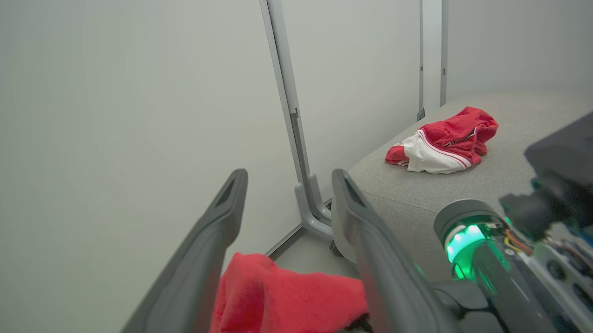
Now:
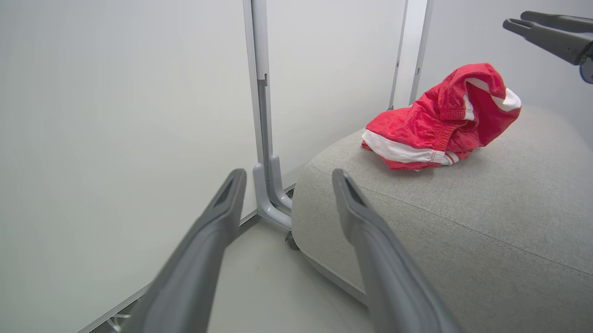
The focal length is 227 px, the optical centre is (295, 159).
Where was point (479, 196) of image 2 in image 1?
[488, 198]
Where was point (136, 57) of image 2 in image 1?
[202, 117]
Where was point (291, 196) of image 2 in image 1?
[330, 208]
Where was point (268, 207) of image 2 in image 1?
[311, 220]
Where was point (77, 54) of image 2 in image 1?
[165, 124]
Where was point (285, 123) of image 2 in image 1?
[317, 144]
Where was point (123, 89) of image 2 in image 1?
[195, 142]
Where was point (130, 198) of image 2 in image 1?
hidden
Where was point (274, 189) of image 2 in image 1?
[315, 203]
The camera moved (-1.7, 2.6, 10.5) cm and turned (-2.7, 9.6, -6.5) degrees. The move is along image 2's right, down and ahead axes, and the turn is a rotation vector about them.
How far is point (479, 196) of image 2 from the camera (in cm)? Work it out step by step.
Same point in image 1: (488, 198)
Lens distortion: too large to triangulate
Estimated depth ≈ 32.8 cm
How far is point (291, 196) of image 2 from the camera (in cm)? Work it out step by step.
Same point in image 1: (330, 208)
Lens distortion: small
Without the rotation = (330, 208) rotated by (2.7, -9.6, 6.5) degrees = (287, 198)
Parallax in x = 287 - 291 = -4 px, too small to triangulate
Estimated depth ≈ 87.8 cm
